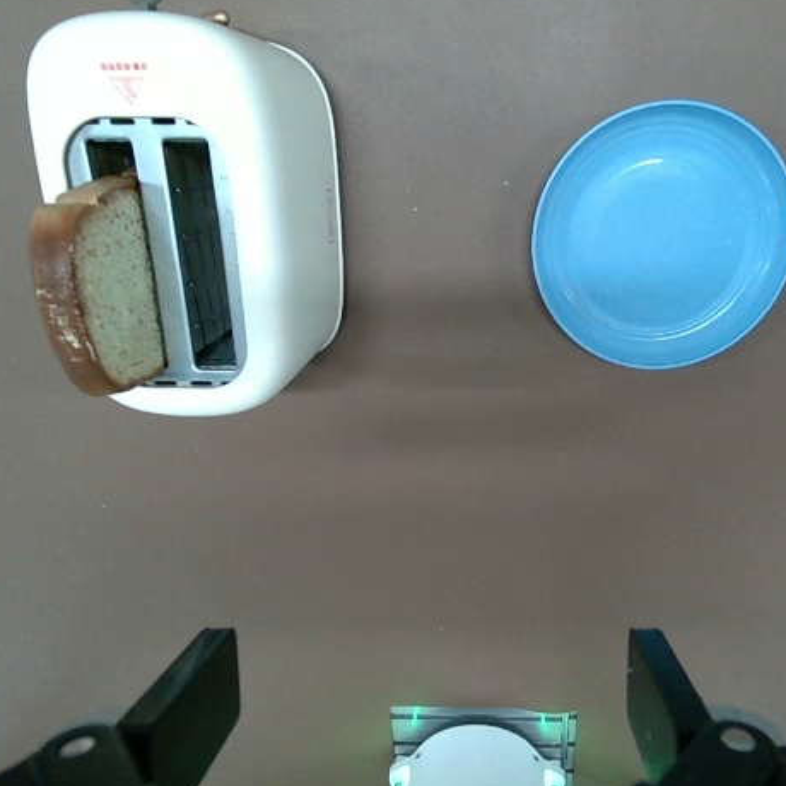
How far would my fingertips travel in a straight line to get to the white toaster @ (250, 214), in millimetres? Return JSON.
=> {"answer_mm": 275}
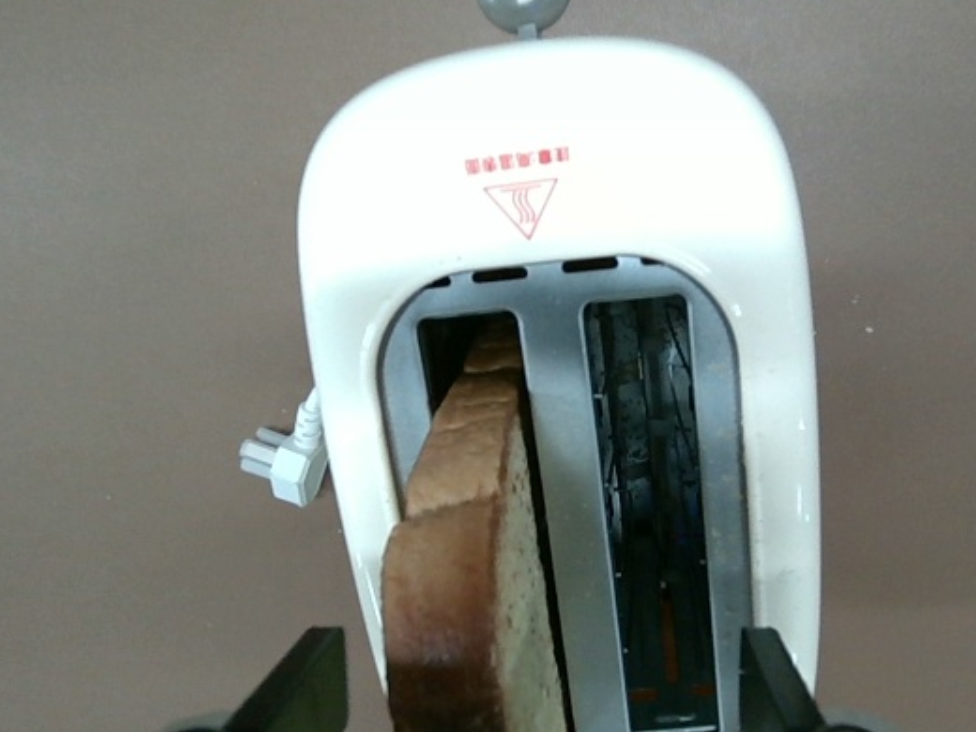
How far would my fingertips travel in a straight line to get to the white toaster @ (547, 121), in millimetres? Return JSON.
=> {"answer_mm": 118}
